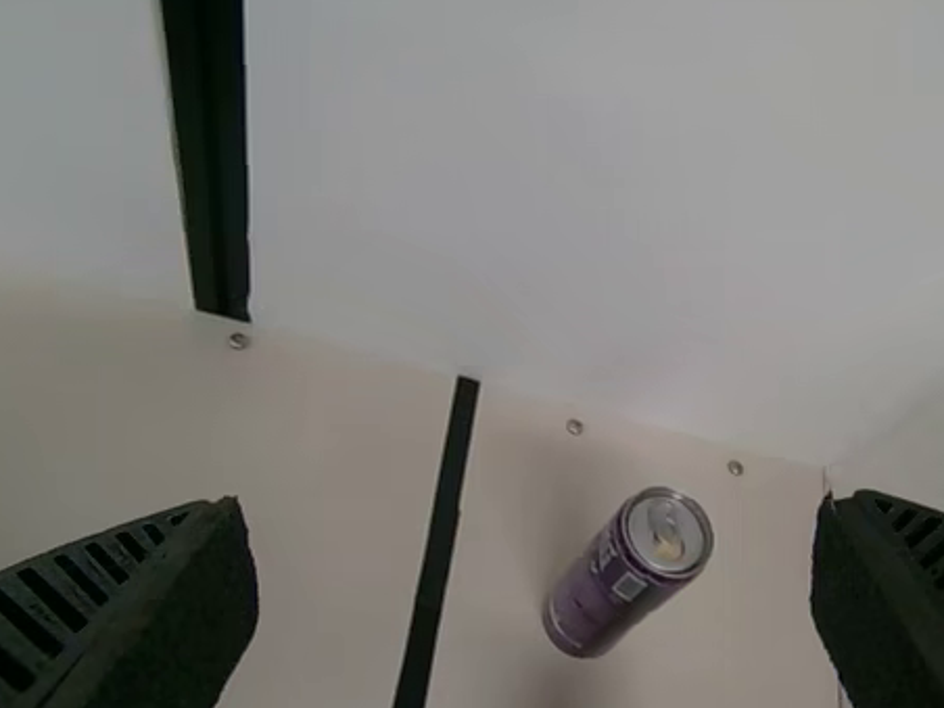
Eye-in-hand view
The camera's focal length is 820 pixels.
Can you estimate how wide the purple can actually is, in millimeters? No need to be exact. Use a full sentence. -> The purple can measures 53 mm across.
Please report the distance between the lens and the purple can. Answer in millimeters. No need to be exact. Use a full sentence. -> By my estimate, the purple can is 446 mm from the camera.
